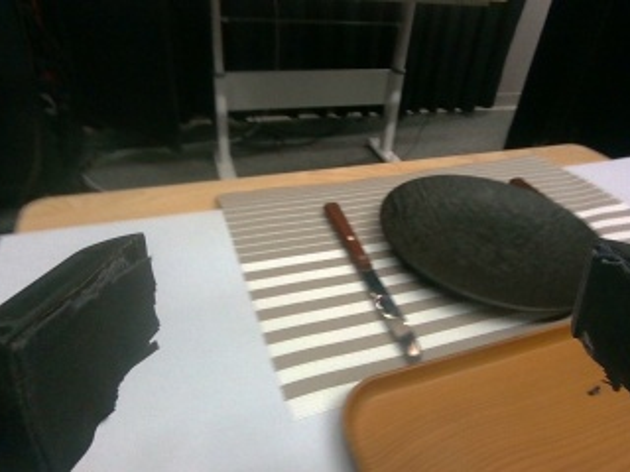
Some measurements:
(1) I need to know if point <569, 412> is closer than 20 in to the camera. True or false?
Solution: True
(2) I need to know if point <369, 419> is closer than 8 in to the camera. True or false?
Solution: False
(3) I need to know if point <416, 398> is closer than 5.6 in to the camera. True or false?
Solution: False
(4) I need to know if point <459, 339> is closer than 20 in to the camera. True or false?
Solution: True
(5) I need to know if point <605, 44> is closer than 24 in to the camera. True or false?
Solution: False
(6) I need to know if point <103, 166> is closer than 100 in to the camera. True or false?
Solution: True
